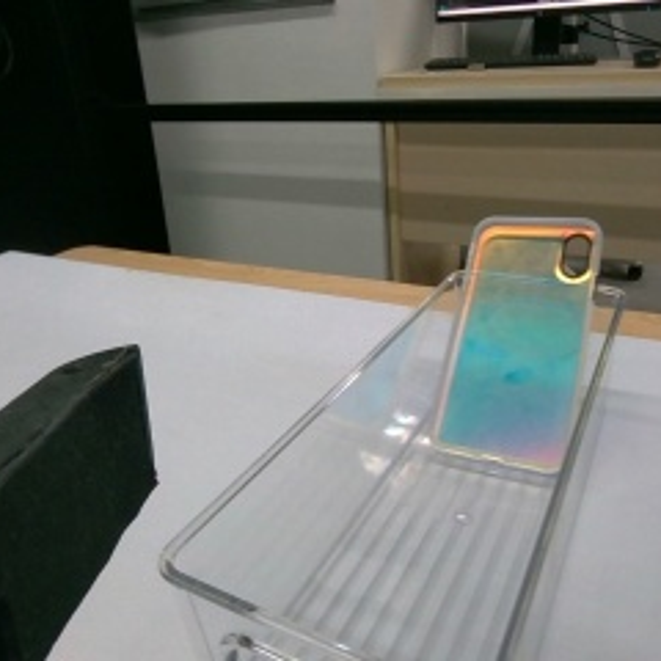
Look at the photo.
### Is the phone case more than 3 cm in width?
yes

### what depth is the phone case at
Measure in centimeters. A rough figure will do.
Around 32 cm.

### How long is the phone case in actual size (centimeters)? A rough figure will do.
It measures roughly 15 cm.

